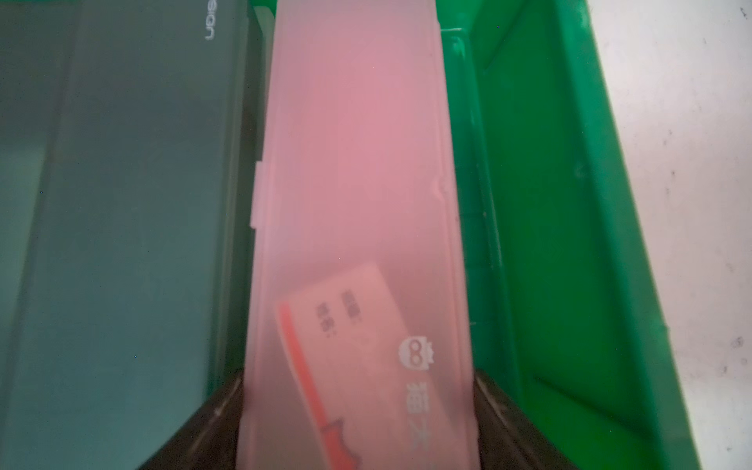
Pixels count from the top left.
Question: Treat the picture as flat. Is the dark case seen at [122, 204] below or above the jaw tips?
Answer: Above.

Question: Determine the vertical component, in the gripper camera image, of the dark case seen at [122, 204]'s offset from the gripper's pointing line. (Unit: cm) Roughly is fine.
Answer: 5 centimetres up.

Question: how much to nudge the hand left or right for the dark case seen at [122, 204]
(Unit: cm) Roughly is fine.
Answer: 10 centimetres to the left.

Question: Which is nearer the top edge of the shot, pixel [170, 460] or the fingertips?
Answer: The fingertips.

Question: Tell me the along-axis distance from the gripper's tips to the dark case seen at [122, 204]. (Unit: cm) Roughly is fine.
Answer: 3 centimetres.

